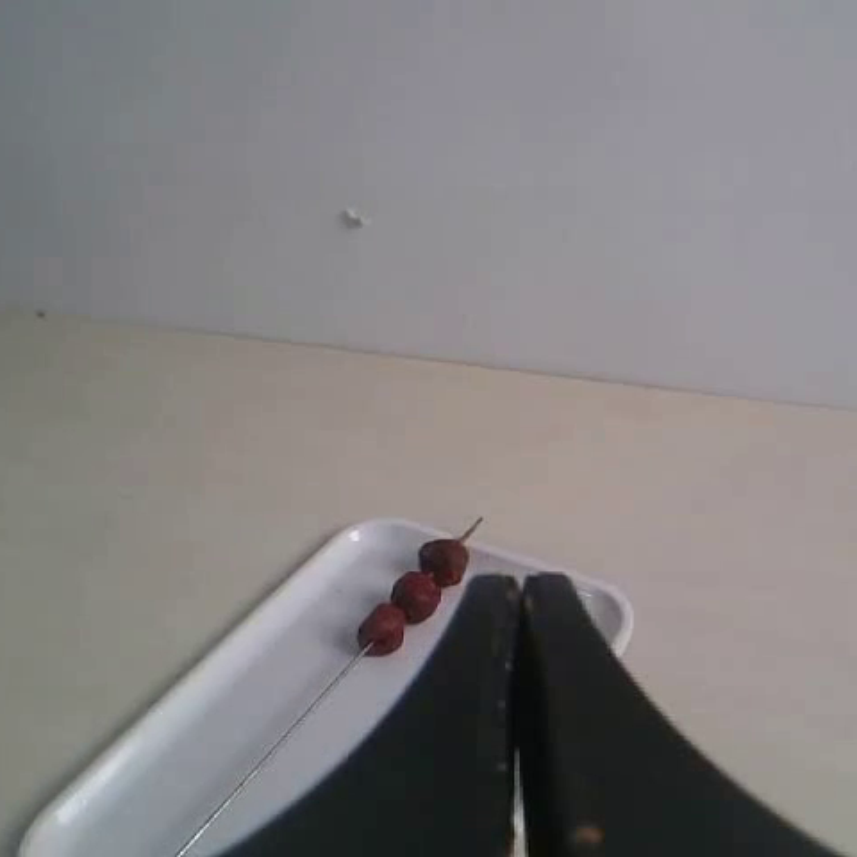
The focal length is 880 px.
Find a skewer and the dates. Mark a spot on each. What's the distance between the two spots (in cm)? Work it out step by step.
Skewer: pixel (381, 629), depth: about 45.9 cm
Dates: pixel (418, 593), depth: about 47.5 cm
Offset in the image plane: about 2.3 cm
Depth offset = 47.5 - 45.9 = 1.6 cm
Total distance = sqrt(offset in the image plane^2 + depth offset^2) = sqrt(2.3^2 + 1.6^2) = 2.8 cm
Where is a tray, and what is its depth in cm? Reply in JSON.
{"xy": [109, 768], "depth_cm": 41.7}
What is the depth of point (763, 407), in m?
0.638
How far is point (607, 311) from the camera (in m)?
0.652
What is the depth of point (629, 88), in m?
0.551
